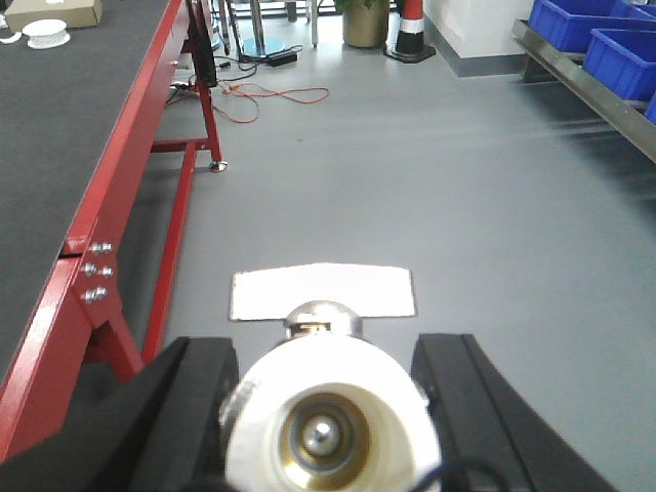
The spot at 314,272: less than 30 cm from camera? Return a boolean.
True
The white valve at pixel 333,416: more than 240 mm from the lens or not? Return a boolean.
False
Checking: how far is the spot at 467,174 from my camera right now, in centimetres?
210.6 cm
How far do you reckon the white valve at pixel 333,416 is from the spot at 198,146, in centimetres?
211.7 cm
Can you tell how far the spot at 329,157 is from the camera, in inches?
90.3 in
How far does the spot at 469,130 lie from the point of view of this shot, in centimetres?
240.3 cm
